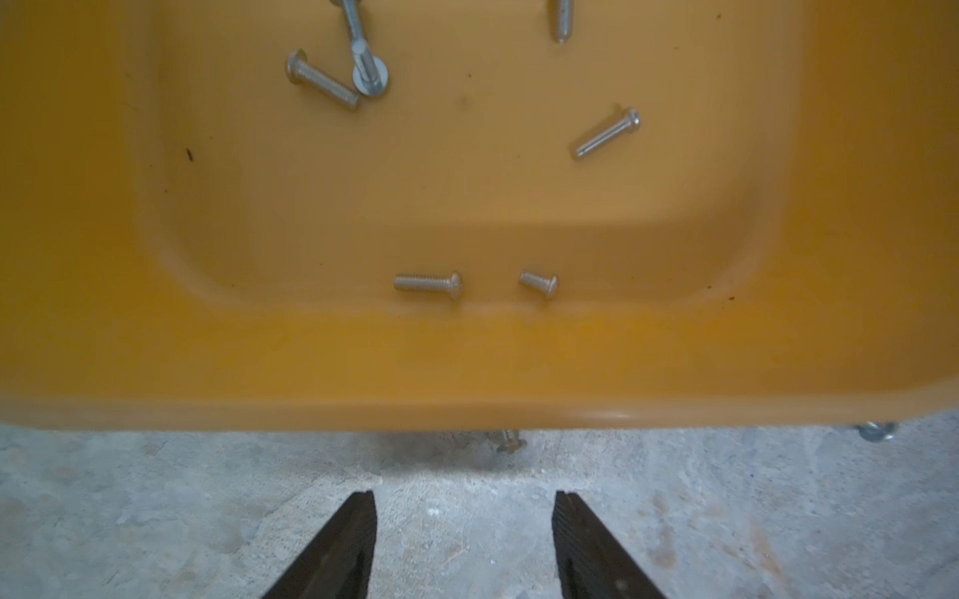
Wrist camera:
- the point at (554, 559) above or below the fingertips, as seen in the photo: below
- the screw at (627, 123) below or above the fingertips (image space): above
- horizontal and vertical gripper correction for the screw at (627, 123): right 2.1 inches / up 3.6 inches
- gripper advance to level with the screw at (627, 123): 2.5 inches
